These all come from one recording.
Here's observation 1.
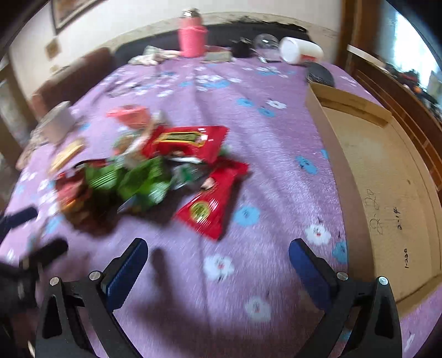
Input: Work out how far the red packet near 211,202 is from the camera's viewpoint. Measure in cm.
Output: Along the camera's viewing axis, the red packet near 211,202 is 12.3 centimetres out.
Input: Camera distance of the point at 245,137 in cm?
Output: The z-distance from the camera to the point at 245,137 is 17.9 centimetres.
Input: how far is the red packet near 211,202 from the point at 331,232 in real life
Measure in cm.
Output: A string stretched from the point at 331,232 to the red packet near 211,202 would measure 10.3 centimetres.
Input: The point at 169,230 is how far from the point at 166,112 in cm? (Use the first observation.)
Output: The real-world distance between the point at 166,112 and the point at 169,230 is approximately 17.6 centimetres.
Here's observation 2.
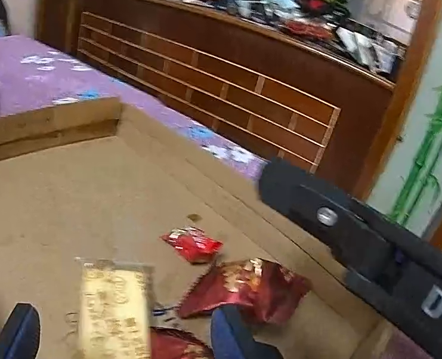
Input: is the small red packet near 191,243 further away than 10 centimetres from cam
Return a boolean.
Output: true
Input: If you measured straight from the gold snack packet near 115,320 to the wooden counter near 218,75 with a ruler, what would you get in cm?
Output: The actual distance between the gold snack packet near 115,320 and the wooden counter near 218,75 is close to 87.4 centimetres.
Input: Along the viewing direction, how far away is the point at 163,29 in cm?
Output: The distance from the camera to the point at 163,29 is 101.2 centimetres.
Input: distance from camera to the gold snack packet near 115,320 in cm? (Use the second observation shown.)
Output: The estimated depth of the gold snack packet near 115,320 from the camera is 16.8 centimetres.
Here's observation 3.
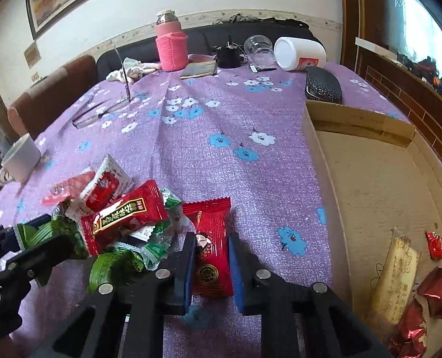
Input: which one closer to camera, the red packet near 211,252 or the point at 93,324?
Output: Of the red packet near 211,252 and the point at 93,324, the lower depth value goes to the point at 93,324.
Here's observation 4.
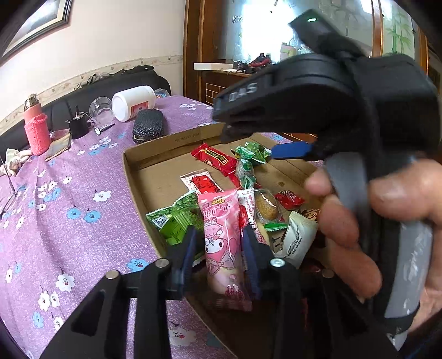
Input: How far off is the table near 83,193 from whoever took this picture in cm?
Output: Relative to the camera, the table near 83,193 sits at a depth of 18.7 centimetres.
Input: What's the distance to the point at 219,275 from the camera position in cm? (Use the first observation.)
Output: Relative to the camera, the point at 219,275 sits at a depth of 10.8 centimetres.
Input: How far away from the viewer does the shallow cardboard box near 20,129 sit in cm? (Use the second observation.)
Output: The z-distance from the camera to the shallow cardboard box near 20,129 is 27.2 centimetres.
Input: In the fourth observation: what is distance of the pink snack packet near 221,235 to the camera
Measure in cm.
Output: From where the picture was taken, the pink snack packet near 221,235 is about 11.4 centimetres away.
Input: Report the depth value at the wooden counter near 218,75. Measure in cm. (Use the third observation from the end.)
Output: The distance between the camera and the wooden counter near 218,75 comes out to 96.7 centimetres.
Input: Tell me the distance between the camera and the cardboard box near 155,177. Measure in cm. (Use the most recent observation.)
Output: The camera sees the cardboard box near 155,177 at a depth of 22.3 centimetres.
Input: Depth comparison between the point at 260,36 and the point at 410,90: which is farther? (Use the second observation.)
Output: From the camera's viewpoint, the farther of the point at 260,36 and the point at 410,90 is the point at 260,36.
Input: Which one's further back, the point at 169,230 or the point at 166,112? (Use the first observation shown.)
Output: Comparing the point at 169,230 with the point at 166,112, the object at greater depth is the point at 166,112.
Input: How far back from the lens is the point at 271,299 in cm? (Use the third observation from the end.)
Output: Looking through the camera, the point at 271,299 is about 18.8 centimetres away.
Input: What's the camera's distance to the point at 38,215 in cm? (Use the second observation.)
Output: In camera coordinates, the point at 38,215 has a depth of 22.8 centimetres.
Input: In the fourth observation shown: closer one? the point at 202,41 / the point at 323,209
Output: In the depth comparison of the point at 202,41 and the point at 323,209, the closer one is the point at 323,209.
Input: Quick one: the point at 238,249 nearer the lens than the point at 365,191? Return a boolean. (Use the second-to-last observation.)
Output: true
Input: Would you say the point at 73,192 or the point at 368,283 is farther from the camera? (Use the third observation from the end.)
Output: Between the point at 73,192 and the point at 368,283, the object deeper in the scene is the point at 73,192.
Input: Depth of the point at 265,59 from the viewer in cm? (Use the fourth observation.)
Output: The z-distance from the camera to the point at 265,59 is 80.4 centimetres.
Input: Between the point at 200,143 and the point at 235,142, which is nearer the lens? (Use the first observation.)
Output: Of the point at 235,142 and the point at 200,143, the lower depth value goes to the point at 200,143.
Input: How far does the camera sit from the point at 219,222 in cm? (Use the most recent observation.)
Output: The estimated depth of the point at 219,222 from the camera is 11.8 centimetres.
